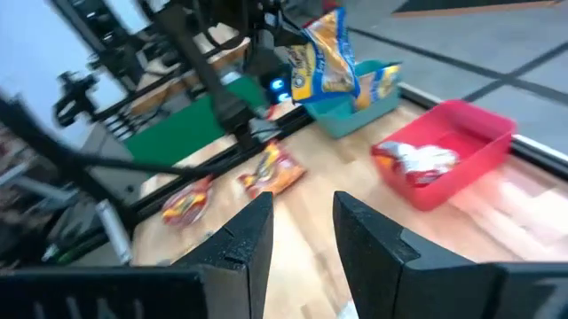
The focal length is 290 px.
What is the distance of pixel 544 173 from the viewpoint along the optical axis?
410 mm

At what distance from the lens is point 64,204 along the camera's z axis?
2.18m

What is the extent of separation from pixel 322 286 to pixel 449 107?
14.94 inches

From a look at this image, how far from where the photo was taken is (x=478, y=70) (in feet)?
6.66

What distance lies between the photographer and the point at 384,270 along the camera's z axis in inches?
2.60

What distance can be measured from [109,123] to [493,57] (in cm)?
266.1

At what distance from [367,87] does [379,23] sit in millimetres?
3317

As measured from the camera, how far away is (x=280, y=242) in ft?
1.70

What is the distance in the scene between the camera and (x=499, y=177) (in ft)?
1.42

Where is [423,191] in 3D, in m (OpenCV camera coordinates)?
(0.198, 0.046, 0.403)

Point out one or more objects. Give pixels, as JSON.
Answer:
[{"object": "teal bin", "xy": [364, 97]}]

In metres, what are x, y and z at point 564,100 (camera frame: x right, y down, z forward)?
(1.521, -0.318, 1.545)

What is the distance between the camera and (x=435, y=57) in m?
2.39

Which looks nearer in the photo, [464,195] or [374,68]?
[464,195]

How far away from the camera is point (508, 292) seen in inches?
1.44

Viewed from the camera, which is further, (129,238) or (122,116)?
(122,116)

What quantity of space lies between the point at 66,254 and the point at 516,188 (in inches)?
39.03

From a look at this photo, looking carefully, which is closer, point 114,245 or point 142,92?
point 114,245
